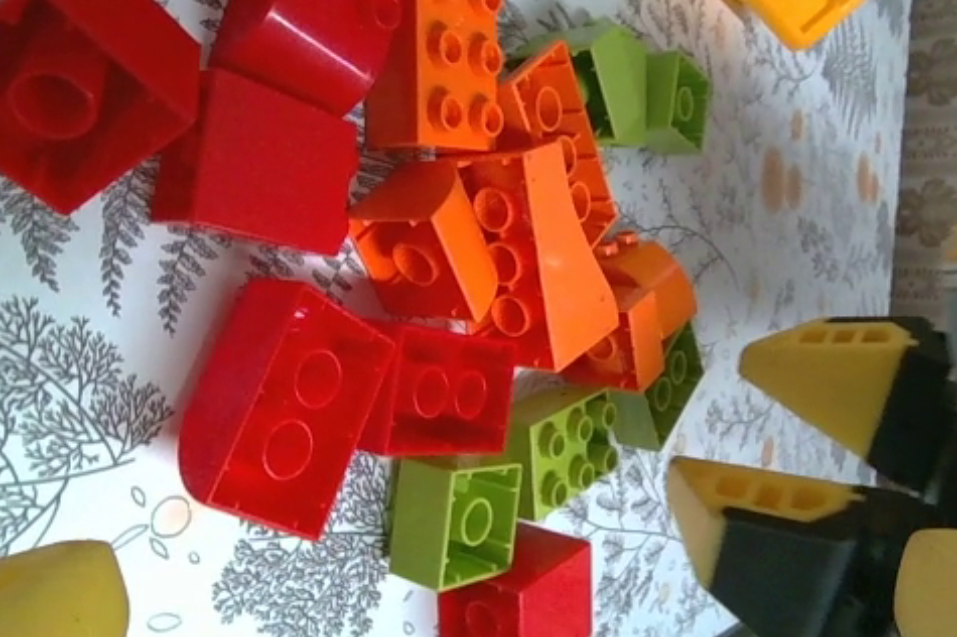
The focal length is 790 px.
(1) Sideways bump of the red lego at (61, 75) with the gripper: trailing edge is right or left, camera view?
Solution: Right
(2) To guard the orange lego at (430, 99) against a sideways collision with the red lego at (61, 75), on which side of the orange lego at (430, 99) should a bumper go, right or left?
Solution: Left
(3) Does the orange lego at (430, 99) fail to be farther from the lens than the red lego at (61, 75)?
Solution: No
